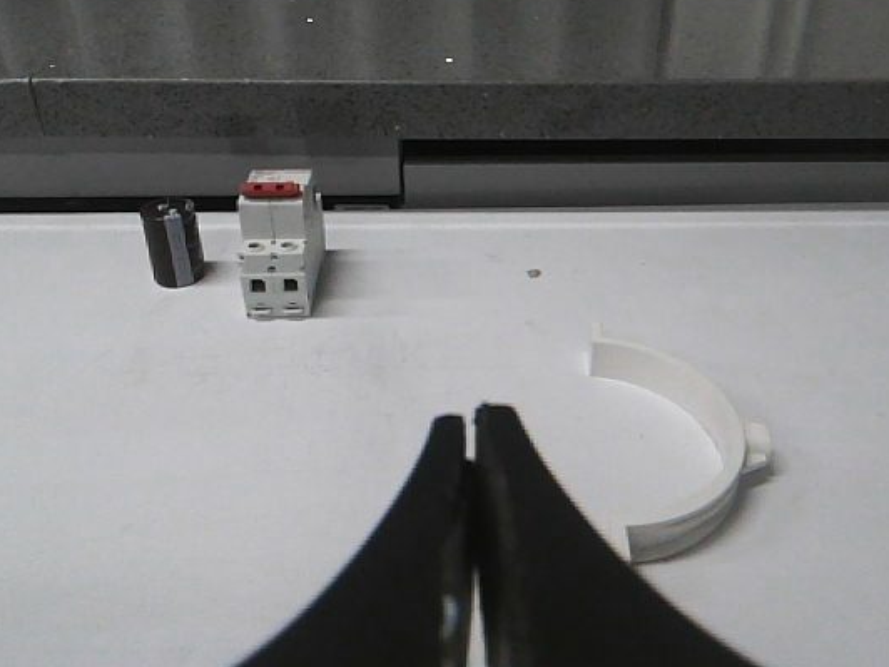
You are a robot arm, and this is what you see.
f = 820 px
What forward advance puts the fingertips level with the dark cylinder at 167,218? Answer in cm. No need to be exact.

Around 35 cm to go.

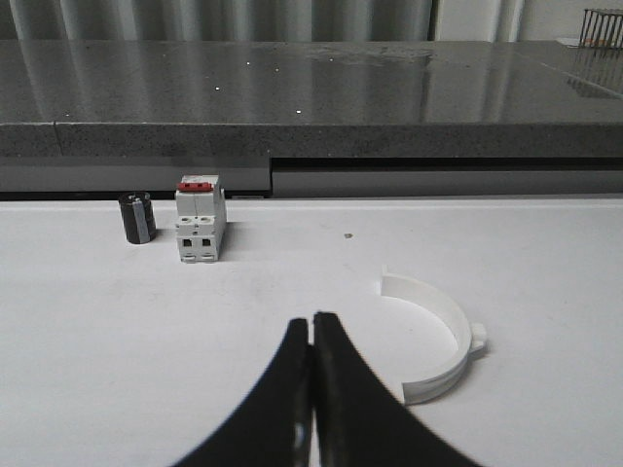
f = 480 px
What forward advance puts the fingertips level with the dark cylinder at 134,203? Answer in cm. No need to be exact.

Around 35 cm to go.

